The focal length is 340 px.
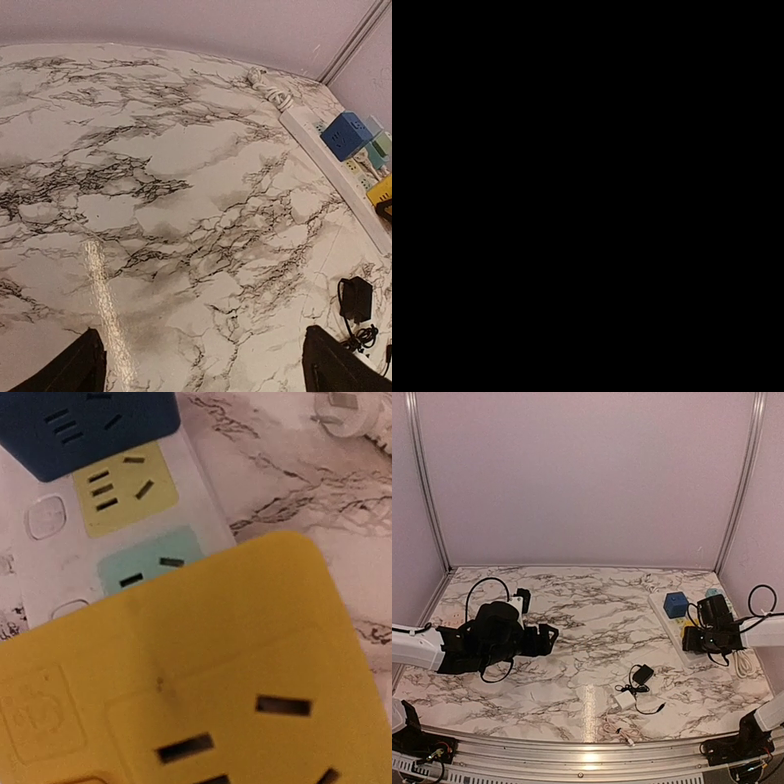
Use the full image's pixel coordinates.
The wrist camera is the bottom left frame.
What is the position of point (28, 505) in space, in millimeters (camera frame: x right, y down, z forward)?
(-65, -31, 118)

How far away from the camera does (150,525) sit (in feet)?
0.363

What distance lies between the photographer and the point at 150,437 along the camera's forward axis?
0.113m

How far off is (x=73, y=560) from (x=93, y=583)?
12mm

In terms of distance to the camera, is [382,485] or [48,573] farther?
[382,485]

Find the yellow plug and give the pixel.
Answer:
(199, 686)

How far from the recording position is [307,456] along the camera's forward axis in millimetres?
142

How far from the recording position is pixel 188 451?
4.57 inches

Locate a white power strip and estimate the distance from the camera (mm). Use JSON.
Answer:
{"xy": [52, 561], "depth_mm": 112}

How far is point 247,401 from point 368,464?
0.220ft

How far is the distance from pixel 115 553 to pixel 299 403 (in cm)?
12.0

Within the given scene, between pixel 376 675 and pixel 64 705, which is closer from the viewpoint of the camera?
pixel 64 705

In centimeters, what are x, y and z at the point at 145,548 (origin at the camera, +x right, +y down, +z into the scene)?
(-1.6, -1.3, 10.9)

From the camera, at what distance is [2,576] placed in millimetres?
146

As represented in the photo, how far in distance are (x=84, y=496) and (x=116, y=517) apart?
0.053 feet

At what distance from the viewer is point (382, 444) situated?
0.133 meters

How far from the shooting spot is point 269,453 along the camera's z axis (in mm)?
144

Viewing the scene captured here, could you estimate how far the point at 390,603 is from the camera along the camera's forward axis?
127 millimetres

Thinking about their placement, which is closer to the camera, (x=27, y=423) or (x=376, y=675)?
(x=27, y=423)
